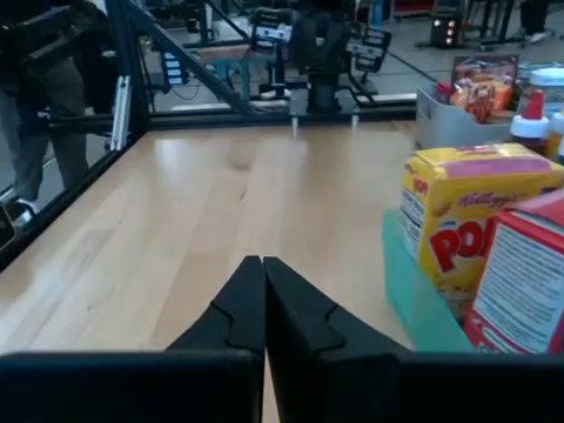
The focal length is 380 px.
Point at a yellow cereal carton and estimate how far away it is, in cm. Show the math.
Pixel: (461, 181)
Edges: (417, 261), (507, 144)
Size in pixels = √((507 − 417)² + (261 − 144)²) = 148 px
True size ≈ 8.8 cm
Depth = focal length × true size / size in pixels = 380 × 8.8 / 148 = 22.6 cm
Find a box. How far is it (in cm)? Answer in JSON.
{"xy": [537, 315], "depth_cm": 17.0}
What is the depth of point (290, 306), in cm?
7.5
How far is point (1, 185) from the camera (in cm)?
280.7
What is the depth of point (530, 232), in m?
0.166
